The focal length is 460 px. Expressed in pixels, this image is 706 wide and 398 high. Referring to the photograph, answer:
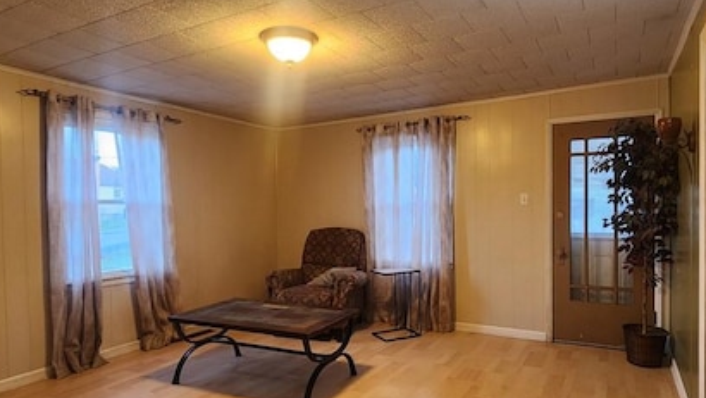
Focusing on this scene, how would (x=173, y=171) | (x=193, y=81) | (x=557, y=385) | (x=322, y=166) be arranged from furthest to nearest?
(x=322, y=166) > (x=173, y=171) > (x=193, y=81) > (x=557, y=385)

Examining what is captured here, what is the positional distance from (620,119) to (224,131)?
4.06 meters

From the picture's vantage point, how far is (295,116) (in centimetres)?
537

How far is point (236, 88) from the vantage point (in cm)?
415

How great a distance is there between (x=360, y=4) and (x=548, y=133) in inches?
100

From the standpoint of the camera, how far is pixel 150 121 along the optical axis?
446 cm

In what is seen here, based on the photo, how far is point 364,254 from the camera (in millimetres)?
5175

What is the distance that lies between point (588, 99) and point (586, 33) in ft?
4.51

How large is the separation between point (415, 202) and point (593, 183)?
1.75 m

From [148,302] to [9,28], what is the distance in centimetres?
243

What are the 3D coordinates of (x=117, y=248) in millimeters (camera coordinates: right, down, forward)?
(-2106, 464, 4288)

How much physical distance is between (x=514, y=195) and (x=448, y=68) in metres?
1.55

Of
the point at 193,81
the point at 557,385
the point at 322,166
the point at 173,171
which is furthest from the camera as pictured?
the point at 322,166

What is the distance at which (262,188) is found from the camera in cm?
581

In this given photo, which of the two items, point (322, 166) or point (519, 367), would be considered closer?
point (519, 367)

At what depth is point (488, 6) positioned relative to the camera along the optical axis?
2454 millimetres

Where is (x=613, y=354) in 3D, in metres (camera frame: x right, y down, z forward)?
(2.27, 1.35, 3.73)

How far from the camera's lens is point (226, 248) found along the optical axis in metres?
5.27

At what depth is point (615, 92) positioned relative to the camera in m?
3.91

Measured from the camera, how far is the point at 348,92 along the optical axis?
14.0 ft

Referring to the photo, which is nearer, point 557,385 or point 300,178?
point 557,385

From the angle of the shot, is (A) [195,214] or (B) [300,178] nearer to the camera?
(A) [195,214]

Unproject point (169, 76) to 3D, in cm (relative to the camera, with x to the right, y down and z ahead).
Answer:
(-143, -96, 379)
